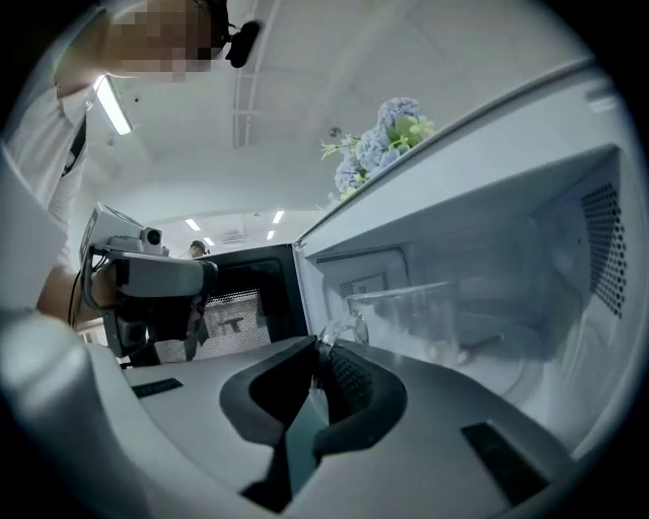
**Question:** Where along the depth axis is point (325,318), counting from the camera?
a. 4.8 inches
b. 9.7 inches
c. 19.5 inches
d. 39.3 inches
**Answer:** b. 9.7 inches

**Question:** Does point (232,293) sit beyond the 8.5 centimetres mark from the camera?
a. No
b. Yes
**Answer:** b. Yes

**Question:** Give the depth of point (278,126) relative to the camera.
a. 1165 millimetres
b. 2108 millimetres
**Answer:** b. 2108 millimetres

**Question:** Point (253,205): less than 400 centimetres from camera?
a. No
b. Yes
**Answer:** b. Yes

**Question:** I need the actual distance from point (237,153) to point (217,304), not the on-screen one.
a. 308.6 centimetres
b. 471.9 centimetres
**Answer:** a. 308.6 centimetres

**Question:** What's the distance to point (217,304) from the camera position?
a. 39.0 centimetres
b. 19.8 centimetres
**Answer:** b. 19.8 centimetres

